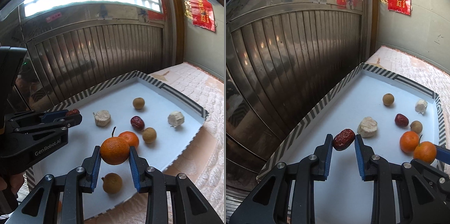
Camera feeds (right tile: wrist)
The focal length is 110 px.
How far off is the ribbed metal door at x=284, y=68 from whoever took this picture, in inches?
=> Roughly 8.0 inches.
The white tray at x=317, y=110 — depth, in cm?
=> Somewhere near 16.6 centimeters.
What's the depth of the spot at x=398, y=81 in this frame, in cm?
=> The spot at x=398, y=81 sits about 22.9 centimeters away.
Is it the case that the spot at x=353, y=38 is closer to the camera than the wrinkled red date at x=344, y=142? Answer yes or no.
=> no
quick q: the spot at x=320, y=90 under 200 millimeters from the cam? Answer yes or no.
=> no
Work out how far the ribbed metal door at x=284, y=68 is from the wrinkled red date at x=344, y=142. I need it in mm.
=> Around 204 millimeters, point to point.
